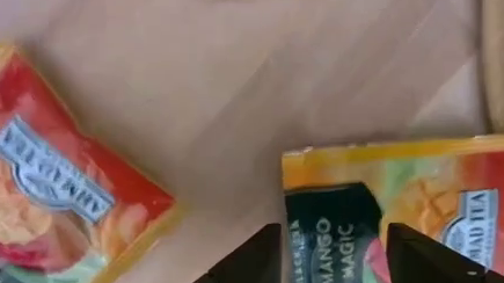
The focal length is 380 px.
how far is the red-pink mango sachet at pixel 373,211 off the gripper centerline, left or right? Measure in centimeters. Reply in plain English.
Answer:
The horizontal offset in the image from the tool tip to the red-pink mango sachet at pixel 373,211 is 1.0 cm right.
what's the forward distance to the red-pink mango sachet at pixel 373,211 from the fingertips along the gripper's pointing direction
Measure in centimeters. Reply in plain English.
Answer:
In the gripper's forward direction, the gap from the tips to the red-pink mango sachet at pixel 373,211 measures 0.7 cm.
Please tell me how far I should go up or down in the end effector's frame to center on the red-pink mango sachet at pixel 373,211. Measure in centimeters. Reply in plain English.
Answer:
In the eye-in-hand camera, the up/down gap between the gripper's aim and the red-pink mango sachet at pixel 373,211 is 0.7 cm up.
